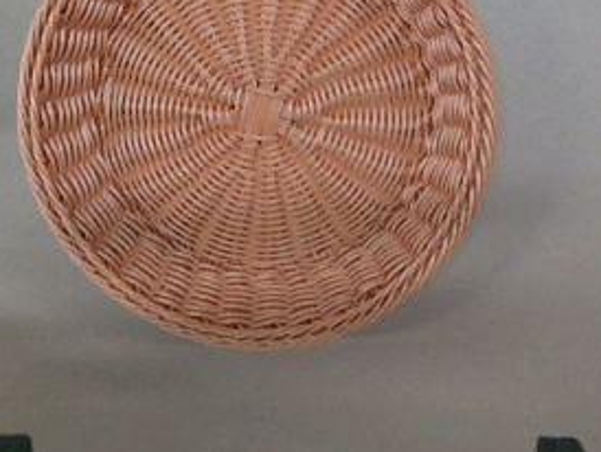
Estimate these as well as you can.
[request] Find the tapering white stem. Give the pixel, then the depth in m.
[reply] not in frame
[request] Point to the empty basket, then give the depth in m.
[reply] (257,106), 0.560 m
